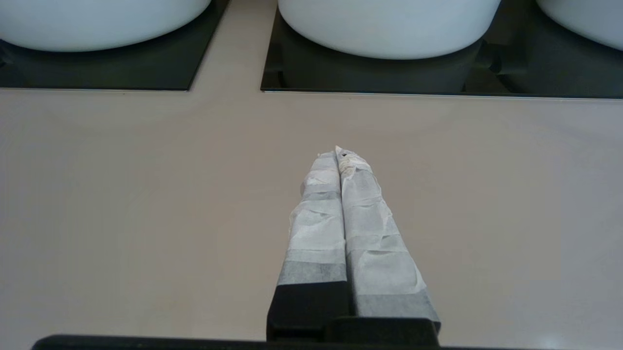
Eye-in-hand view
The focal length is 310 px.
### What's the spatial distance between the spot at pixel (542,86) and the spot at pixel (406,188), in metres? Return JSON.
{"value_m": 0.230}

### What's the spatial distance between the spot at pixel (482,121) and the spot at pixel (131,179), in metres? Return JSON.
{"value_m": 0.347}

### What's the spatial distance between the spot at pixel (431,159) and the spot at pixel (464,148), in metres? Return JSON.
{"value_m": 0.038}

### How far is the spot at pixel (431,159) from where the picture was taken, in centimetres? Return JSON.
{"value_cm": 29.3}

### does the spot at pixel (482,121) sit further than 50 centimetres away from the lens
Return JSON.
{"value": false}

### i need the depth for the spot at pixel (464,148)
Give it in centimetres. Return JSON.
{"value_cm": 30.1}

